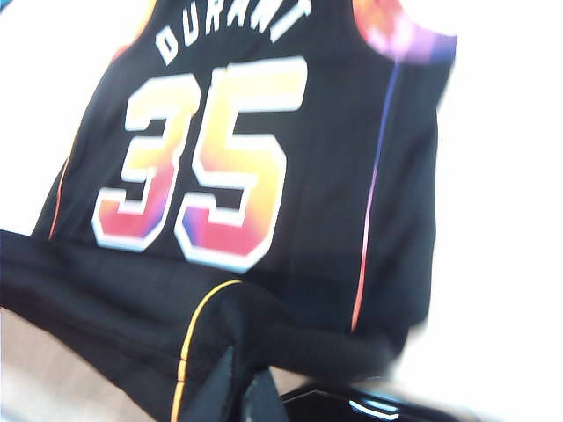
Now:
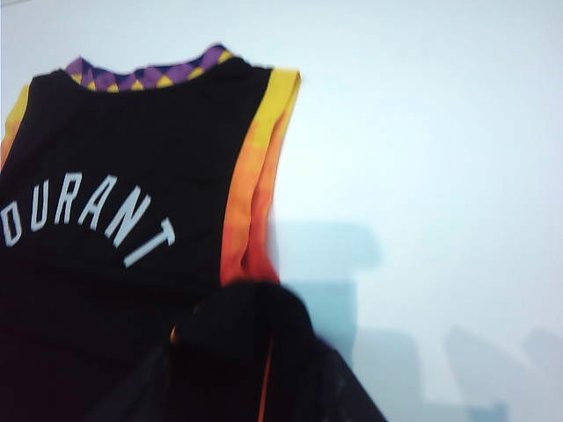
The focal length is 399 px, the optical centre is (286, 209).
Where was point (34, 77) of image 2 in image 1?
out of view
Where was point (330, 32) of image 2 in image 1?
out of view
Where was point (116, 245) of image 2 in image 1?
[261, 31]
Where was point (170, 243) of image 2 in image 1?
[307, 14]
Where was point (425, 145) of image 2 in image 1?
out of view
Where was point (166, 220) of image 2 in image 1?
[302, 0]
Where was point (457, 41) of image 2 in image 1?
out of view
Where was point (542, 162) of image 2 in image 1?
out of view
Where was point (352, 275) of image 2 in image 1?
out of view
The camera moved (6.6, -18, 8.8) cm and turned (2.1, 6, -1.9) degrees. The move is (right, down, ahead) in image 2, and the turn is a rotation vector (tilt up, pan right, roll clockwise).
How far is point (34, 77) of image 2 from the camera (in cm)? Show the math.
In image 1: out of view, so can't triangulate
Depth ~ 41.3 cm
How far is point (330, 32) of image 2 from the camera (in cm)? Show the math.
In image 1: out of view, so can't triangulate
Depth ~ 28.2 cm
